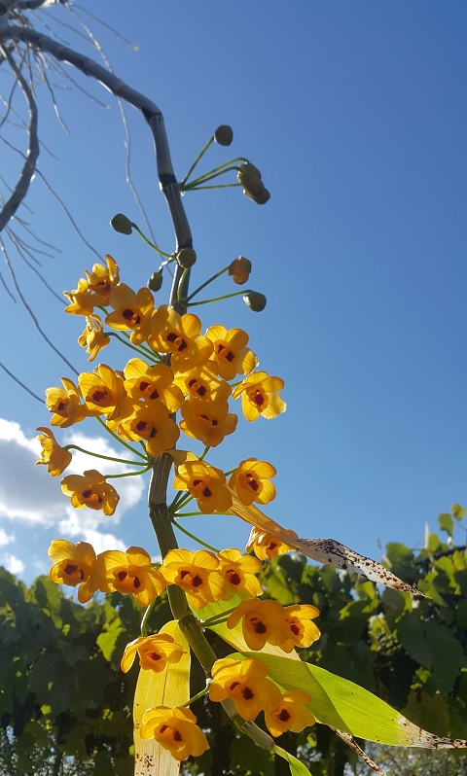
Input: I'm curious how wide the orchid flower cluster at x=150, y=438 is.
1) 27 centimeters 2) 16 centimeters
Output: 2
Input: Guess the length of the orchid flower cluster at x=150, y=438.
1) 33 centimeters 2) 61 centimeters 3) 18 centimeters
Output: 1
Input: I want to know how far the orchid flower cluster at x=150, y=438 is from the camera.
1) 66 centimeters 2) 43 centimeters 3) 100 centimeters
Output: 1
